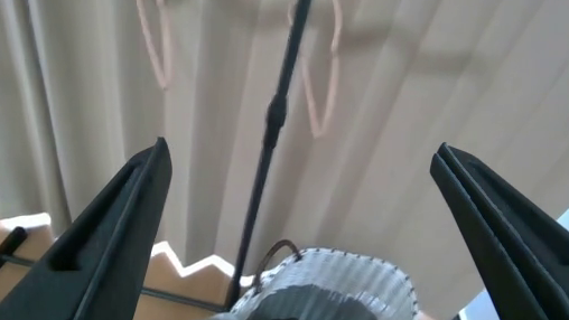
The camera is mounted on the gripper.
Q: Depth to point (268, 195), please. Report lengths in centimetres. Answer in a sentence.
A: Along the camera's viewing axis, point (268, 195) is 103.6 centimeters out.
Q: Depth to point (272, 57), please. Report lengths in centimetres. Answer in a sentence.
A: Along the camera's viewing axis, point (272, 57) is 77.8 centimeters out.
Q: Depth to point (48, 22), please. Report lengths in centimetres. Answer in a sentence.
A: Along the camera's viewing axis, point (48, 22) is 72.9 centimeters out.
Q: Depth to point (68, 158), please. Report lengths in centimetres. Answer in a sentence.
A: Along the camera's viewing axis, point (68, 158) is 94.8 centimeters out.
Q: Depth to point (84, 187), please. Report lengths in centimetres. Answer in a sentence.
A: Along the camera's viewing axis, point (84, 187) is 101.9 centimeters out.
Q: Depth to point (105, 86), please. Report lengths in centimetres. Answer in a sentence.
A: Along the camera's viewing axis, point (105, 86) is 83.9 centimeters out.
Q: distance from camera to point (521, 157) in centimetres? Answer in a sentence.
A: The photo places point (521, 157) at a depth of 88.5 centimeters.
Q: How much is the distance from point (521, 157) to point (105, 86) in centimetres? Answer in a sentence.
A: The actual distance between point (521, 157) and point (105, 86) is close to 100.0 centimeters.
